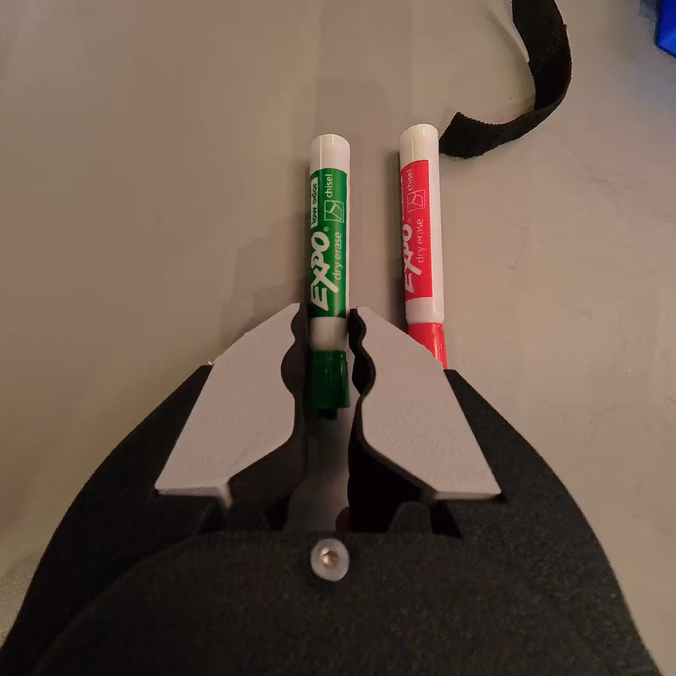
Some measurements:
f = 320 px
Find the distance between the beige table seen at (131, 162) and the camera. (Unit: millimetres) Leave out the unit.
134

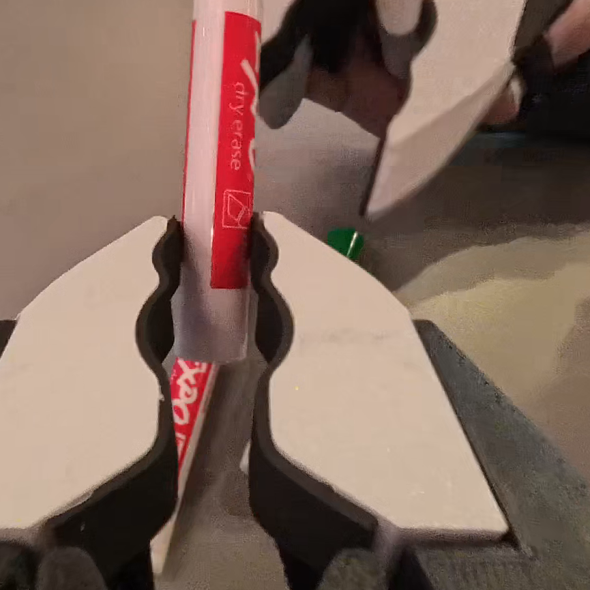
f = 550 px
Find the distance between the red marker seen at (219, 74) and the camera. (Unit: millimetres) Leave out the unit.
124

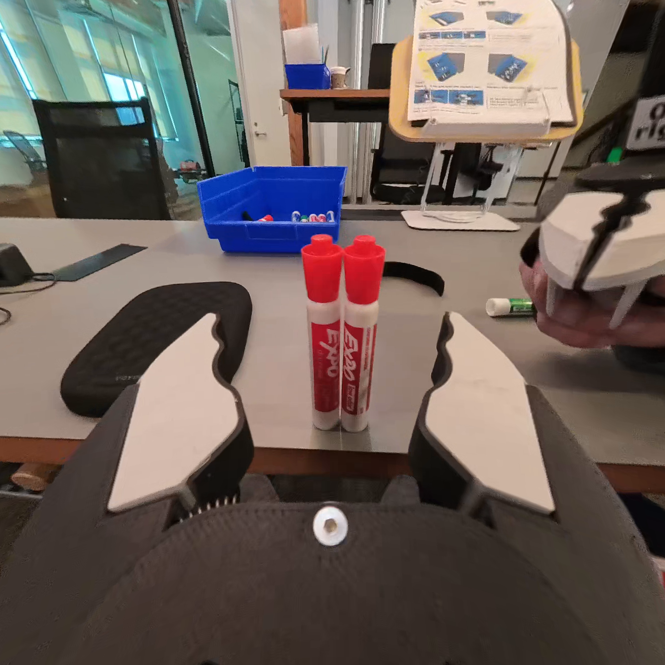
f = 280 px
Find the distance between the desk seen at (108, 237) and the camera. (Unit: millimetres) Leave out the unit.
678

